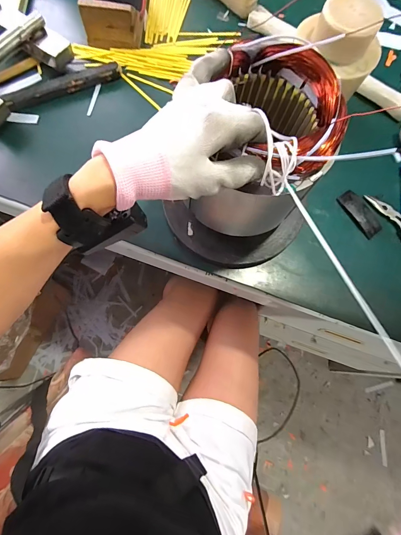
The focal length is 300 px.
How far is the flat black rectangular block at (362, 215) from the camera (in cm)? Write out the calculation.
Edges: (343, 192), (377, 234)
Real span ≈ 7.5 cm
Span in the image = √((377 − 343)² + (234 − 192)²) = 54 px
Distance from the camera = focal length × real span / span in the image = 300 × 7.5 / 54 = 41.7 cm
